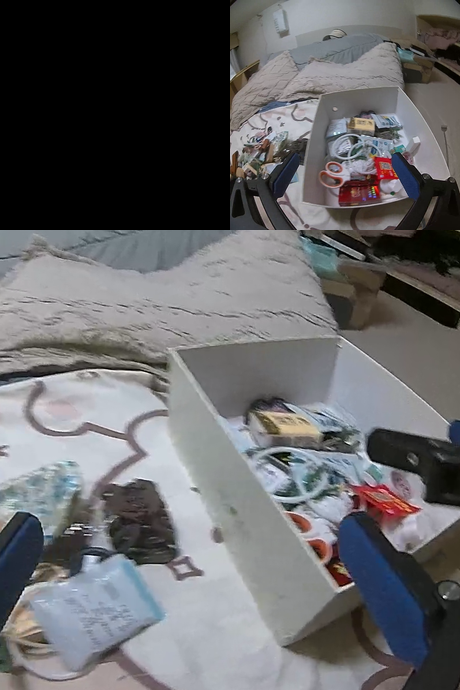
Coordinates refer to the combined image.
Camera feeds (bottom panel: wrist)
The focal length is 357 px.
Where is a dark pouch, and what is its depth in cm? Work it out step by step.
Position in the image: (139, 520)
Edges: (106, 531), (170, 517)
Size in the image = √((170 - 106)² + (531 - 517)²) = 66 px
Actual size ≈ 6.0 cm
Depth = focal length · actual size / size in the image = 357 · 6.0 / 66 = 32.5 cm
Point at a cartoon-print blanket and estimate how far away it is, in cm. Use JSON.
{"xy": [191, 682], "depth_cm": 21.7}
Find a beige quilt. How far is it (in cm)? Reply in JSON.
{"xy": [18, 307], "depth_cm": 54.8}
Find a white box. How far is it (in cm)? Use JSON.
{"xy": [231, 480], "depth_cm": 29.0}
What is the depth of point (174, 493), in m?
0.374
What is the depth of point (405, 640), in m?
0.063
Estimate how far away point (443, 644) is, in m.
0.047
